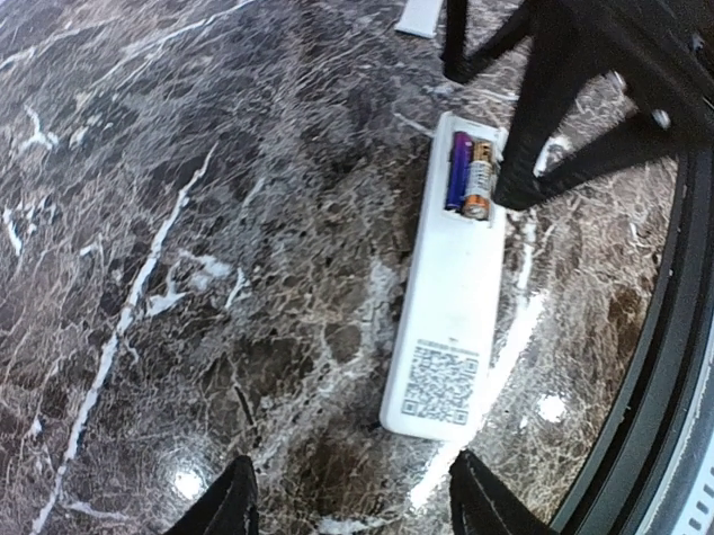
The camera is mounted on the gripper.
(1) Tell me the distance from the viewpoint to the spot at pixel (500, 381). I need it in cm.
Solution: 15.7 centimeters.
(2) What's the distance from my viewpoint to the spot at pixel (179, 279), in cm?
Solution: 16.2 centimeters.
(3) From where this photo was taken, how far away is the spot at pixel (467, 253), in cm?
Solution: 15.2 centimeters.
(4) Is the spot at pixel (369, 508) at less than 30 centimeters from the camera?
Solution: Yes.
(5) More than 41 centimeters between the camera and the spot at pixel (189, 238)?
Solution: No.
